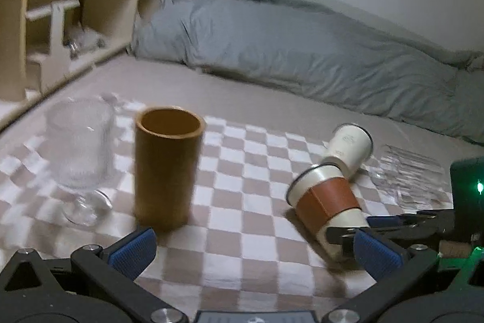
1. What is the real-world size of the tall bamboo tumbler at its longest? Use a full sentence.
The physical length of the tall bamboo tumbler comes to roughly 0.138 metres.
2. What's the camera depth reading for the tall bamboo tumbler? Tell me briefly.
The depth of the tall bamboo tumbler is 0.277 metres.
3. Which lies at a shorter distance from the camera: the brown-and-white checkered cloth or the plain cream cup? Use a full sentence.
In the depth comparison of the brown-and-white checkered cloth and the plain cream cup, the closer one is the brown-and-white checkered cloth.
